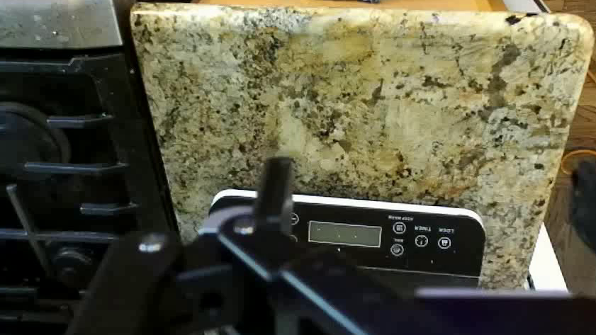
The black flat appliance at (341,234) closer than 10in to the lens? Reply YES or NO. NO
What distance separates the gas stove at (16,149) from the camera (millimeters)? Roughly 585mm from the viewpoint.
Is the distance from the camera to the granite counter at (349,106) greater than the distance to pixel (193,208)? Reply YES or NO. NO
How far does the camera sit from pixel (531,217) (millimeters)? The camera is 572mm from pixel (531,217).
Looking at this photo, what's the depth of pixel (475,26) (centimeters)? Around 44.7cm.
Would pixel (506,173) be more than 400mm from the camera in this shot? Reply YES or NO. YES
